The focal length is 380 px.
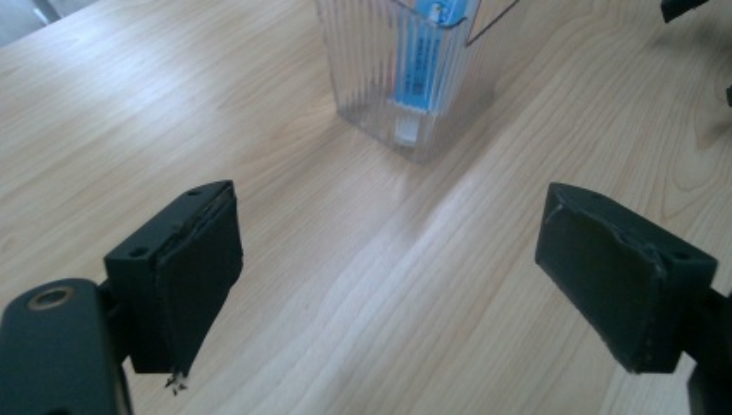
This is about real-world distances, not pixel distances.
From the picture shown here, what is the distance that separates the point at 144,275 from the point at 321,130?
216 millimetres

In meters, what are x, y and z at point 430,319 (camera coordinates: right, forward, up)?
(0.036, 0.202, -0.061)

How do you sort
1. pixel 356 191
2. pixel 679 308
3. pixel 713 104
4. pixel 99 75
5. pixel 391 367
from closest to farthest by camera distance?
pixel 679 308 → pixel 391 367 → pixel 356 191 → pixel 713 104 → pixel 99 75

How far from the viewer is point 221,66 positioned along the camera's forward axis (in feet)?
1.01

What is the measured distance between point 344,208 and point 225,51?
190 mm

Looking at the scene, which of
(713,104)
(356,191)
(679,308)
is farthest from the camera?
(713,104)

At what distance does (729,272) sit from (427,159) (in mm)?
181

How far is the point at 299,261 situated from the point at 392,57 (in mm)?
125

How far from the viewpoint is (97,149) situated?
0.27m

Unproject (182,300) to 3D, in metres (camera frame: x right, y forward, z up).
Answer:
(-0.035, 0.072, -0.018)

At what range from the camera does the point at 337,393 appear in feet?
0.61

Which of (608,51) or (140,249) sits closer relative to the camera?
(140,249)

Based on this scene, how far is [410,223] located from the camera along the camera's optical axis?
231 mm

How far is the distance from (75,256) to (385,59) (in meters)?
0.22

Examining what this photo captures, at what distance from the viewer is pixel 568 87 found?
0.29 meters

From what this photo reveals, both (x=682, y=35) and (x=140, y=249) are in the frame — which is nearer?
(x=140, y=249)

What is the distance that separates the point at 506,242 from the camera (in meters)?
0.22

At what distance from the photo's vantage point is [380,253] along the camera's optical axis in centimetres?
22.1

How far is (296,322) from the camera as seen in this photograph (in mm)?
203

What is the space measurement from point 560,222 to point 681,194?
0.700ft

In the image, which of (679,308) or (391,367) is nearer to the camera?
(679,308)

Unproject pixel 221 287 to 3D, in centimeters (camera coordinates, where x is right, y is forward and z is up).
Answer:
(-3.3, 8.8, -1.9)

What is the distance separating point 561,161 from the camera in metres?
0.25
